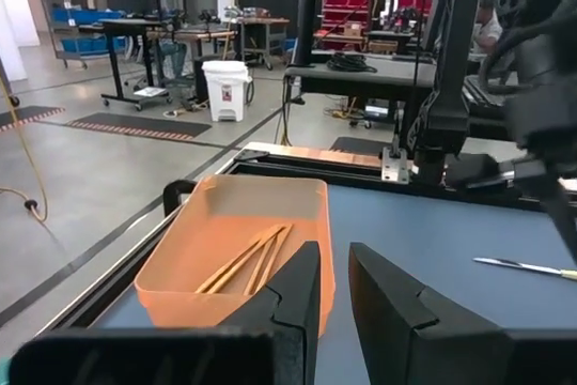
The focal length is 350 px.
**Question:** A puck slides from the blade seen at [500, 262] horizontally toward the left border of the image. Will it go over the image's central vertical line?
[A] no
[B] yes
**Answer:** B

**Question:** Which direction, left or right, would the blade seen at [500, 262] travel in this view if relocated farther from the gripper on the same side?
[A] left
[B] right
**Answer:** B

